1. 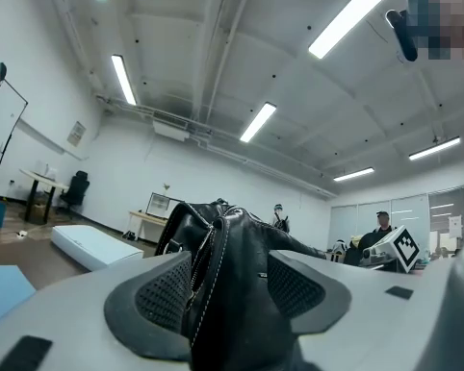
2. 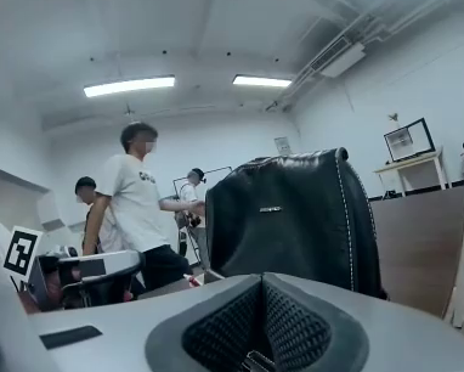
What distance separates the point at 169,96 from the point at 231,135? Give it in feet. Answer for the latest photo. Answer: 5.4 feet
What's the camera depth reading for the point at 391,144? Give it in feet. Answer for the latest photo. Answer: 7.5 feet
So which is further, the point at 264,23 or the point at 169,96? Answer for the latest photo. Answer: The point at 169,96
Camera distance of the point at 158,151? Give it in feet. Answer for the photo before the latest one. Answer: 12.9 feet
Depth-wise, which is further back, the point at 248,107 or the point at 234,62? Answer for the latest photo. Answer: The point at 248,107
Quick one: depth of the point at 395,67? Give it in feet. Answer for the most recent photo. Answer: 7.4 feet
